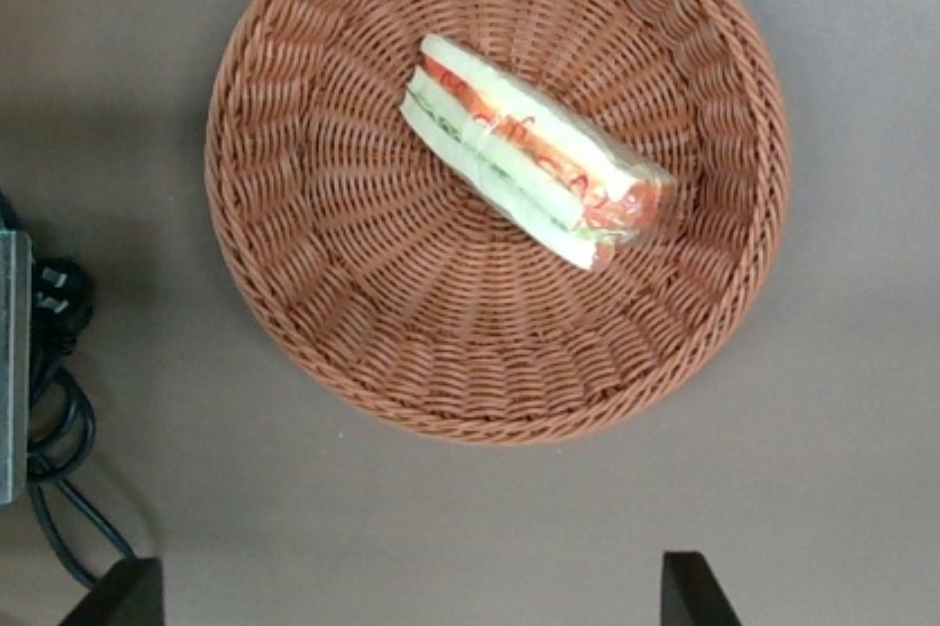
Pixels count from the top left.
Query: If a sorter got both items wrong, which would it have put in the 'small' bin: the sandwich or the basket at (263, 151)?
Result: the basket
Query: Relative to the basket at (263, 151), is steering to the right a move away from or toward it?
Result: away from
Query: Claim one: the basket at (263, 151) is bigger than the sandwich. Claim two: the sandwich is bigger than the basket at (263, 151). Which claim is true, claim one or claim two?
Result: claim one
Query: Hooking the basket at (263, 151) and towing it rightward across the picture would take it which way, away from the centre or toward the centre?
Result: toward the centre
